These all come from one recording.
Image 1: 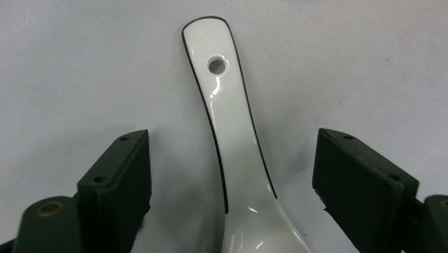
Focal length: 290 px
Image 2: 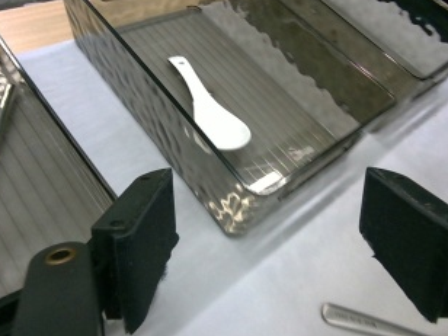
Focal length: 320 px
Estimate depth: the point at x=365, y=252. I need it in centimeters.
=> 24.7
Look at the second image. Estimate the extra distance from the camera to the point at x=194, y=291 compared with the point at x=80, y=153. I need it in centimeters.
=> 4.4
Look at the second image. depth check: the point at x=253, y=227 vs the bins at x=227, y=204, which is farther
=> point at x=253, y=227
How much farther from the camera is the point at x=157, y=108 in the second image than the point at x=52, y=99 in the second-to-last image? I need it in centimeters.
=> 12.4
